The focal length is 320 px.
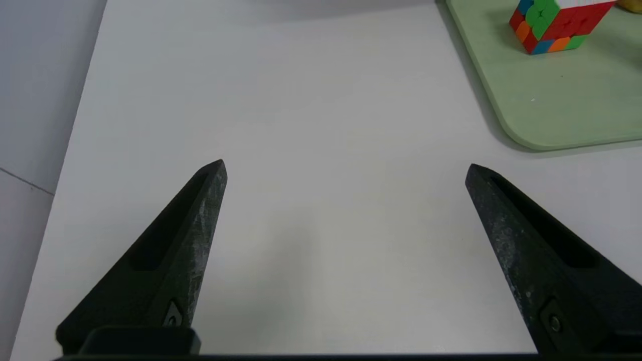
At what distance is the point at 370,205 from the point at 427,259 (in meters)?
0.063

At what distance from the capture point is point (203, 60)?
14.42 inches

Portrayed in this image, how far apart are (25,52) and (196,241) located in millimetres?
352

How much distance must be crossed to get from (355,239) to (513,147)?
0.173 metres

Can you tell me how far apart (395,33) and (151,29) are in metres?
0.296

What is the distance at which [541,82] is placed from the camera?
0.326 m

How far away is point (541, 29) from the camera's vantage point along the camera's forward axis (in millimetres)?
321

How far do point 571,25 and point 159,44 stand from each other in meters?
0.442

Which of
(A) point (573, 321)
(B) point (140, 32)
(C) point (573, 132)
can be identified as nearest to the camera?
(A) point (573, 321)

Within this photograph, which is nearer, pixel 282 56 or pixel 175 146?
pixel 175 146

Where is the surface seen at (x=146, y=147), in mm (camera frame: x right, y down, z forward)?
(-172, -35, 317)

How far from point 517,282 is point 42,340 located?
321 millimetres

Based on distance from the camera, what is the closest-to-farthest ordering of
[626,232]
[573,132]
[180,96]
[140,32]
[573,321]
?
[573,321]
[626,232]
[573,132]
[180,96]
[140,32]

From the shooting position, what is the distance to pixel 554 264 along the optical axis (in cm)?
7.6

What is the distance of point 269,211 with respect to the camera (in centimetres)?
28.1

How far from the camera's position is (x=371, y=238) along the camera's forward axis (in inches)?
10.49

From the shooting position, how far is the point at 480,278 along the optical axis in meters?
0.249

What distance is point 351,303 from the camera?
0.805 feet

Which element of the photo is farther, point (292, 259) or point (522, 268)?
point (292, 259)

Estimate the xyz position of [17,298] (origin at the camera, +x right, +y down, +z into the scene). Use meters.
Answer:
(-0.251, 0.096, 0.265)

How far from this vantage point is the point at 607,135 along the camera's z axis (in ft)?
0.969

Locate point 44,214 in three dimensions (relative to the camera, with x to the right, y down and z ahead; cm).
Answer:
(-26.0, 3.0, 30.2)

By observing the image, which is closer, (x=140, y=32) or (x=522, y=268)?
(x=522, y=268)
